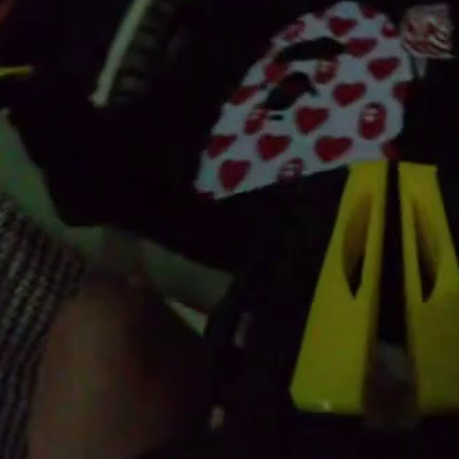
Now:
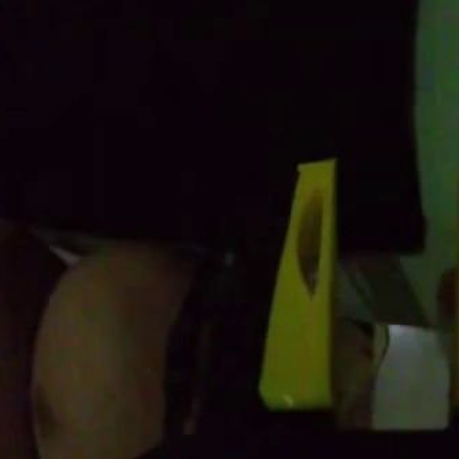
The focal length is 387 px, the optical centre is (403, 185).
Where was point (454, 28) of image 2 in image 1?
out of view
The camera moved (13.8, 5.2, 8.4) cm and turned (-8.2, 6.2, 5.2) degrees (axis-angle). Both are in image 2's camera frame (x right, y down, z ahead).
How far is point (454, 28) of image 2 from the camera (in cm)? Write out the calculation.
In image 1: out of view, so can't triangulate
Estimated depth ≈ 28.6 cm
